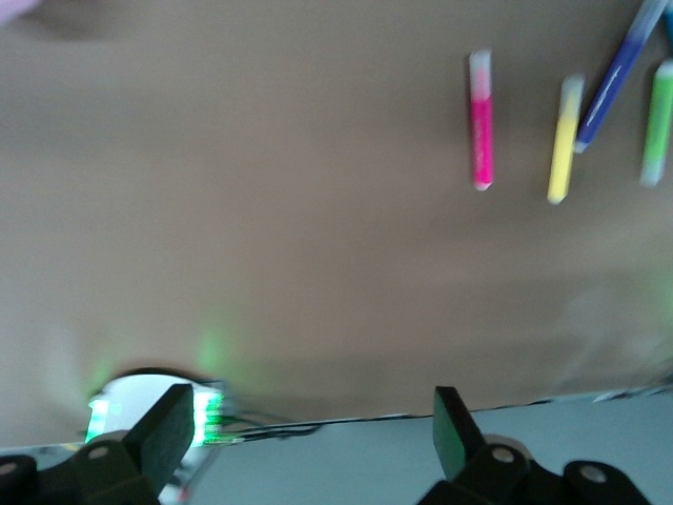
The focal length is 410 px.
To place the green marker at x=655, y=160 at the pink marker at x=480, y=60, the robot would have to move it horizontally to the left in the image.
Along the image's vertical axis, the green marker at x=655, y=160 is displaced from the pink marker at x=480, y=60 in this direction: down.
